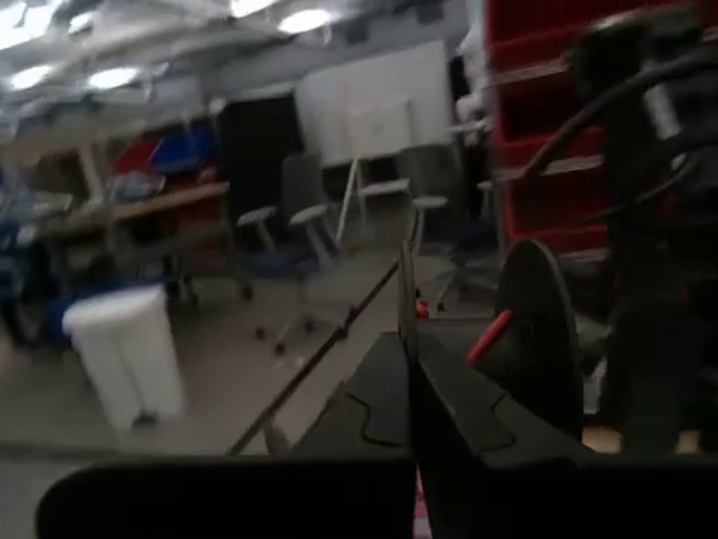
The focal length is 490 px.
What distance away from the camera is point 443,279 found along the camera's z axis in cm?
352.1

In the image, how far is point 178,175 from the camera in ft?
14.829

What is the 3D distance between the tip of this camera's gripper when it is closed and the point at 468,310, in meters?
2.978

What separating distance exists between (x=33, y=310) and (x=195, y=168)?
5.977 ft

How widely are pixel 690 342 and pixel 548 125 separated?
175.6cm

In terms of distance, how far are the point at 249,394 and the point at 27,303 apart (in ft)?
6.256

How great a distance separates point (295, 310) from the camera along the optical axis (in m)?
3.583

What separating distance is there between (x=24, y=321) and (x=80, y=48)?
2874 millimetres

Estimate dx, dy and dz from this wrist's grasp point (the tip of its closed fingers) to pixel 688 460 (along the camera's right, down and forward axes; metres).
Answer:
(0.012, -0.006, -0.073)

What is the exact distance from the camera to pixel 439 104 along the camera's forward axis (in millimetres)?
4398

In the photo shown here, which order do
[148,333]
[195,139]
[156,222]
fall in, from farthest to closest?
[195,139]
[156,222]
[148,333]

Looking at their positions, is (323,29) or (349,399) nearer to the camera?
(349,399)

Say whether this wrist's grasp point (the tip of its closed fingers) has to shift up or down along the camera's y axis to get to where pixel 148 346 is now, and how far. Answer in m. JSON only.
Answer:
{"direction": "down", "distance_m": 0.343}

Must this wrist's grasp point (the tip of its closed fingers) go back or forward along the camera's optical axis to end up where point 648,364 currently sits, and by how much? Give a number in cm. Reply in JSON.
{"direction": "forward", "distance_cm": 5.6}

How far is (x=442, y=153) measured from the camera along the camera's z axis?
3.671 meters

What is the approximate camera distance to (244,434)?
2.146 metres

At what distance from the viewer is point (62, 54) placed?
15.661 feet

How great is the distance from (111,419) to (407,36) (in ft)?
14.208

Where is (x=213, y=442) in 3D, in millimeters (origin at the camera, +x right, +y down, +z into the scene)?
(-640, 759, 2129)

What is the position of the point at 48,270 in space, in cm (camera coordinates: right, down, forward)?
(-208.2, 0.5, 327.4)

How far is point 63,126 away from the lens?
522.8 cm

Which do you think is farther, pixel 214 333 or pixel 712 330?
pixel 214 333

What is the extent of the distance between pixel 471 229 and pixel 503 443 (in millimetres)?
3019

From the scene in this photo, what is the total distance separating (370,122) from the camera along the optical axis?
4.618 m

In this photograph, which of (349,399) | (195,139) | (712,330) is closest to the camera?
(349,399)

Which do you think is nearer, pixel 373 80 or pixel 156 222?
pixel 156 222

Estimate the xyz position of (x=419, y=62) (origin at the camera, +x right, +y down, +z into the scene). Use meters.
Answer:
(0.554, -1.892, 4.411)
